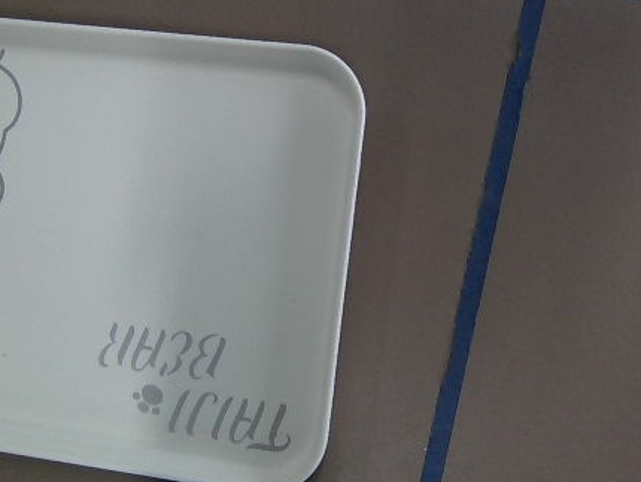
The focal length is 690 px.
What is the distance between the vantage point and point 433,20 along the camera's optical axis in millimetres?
337

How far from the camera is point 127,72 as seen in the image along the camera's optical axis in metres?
0.353

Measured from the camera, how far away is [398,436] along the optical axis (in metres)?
0.344

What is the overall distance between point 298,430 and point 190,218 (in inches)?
4.73

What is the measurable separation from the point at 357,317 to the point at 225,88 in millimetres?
133

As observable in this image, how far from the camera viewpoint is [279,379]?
34.9 centimetres

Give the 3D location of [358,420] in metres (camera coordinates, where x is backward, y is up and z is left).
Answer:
(-0.346, -0.089, -0.019)

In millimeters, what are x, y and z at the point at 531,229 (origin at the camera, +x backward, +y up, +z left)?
(-334, 6, -102)

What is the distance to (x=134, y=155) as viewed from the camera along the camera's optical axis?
0.354m

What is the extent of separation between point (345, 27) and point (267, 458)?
220 millimetres

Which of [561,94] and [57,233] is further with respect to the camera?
[57,233]

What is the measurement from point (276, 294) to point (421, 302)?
72mm

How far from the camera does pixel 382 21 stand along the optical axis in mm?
339

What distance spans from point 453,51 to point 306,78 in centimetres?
7.4

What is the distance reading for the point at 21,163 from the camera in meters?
0.361

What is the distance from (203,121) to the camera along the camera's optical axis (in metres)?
0.349

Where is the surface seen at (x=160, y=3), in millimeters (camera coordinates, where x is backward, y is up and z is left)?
(-351, 122, 82)

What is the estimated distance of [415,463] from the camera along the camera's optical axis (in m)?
0.344

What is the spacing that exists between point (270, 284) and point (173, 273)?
51mm

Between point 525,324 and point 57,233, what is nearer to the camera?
point 525,324
